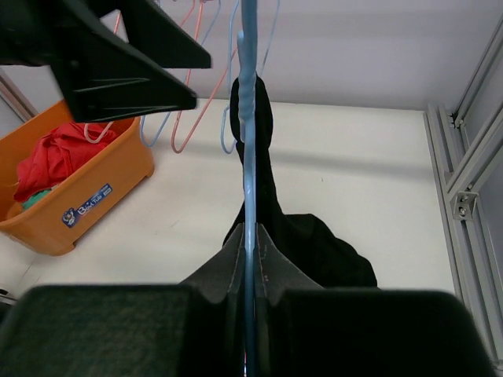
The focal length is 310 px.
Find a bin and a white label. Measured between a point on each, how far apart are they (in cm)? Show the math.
Bin: at (101, 197), depth ≈ 68.3 cm
White label: at (85, 211), depth ≈ 66.3 cm
Gap across the image ≈ 4.1 cm
Depth gap = 68.3 − 66.3 = 2.0 cm
Distance = √(gap across the image² + depth gap²) = √(4.1² + 2.0²) = 4.6 cm
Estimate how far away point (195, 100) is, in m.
0.22
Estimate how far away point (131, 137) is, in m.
0.68
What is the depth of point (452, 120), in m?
0.81
